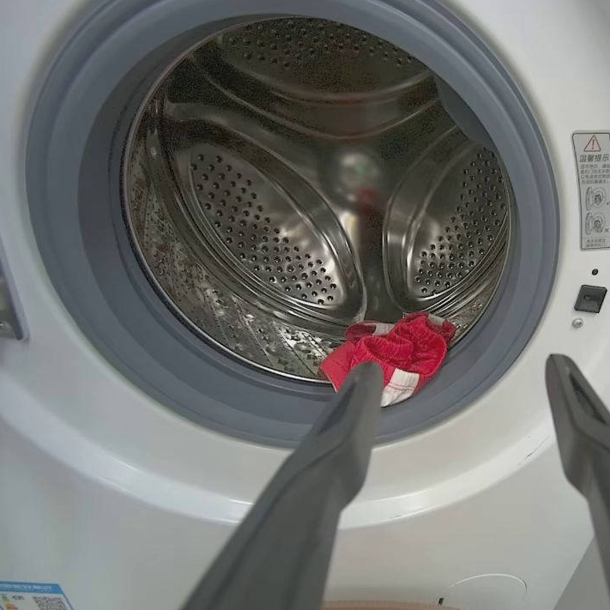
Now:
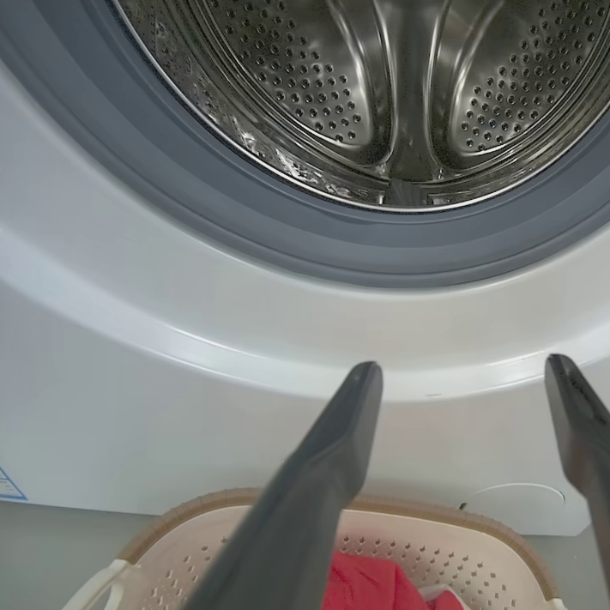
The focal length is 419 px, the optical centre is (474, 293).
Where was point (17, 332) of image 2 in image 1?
[110, 513]
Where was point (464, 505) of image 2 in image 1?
[442, 600]
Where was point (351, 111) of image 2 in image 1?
[328, 281]
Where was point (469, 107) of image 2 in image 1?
[419, 266]
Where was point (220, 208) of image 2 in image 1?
[240, 419]
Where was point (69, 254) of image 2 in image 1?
[145, 459]
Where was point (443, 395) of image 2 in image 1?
[402, 516]
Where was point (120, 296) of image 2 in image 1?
[176, 480]
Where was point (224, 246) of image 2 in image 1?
[243, 440]
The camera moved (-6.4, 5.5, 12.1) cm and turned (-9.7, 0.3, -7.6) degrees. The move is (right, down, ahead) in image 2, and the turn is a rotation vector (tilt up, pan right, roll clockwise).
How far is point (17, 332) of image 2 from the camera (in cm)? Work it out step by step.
In image 1: (110, 513)
Lens distortion: too large to triangulate
Depth by eye ≈ 19.1 cm
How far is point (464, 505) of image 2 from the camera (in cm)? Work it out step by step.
In image 1: (442, 600)
Lens distortion: too large to triangulate
Depth by eye ≈ 34.4 cm
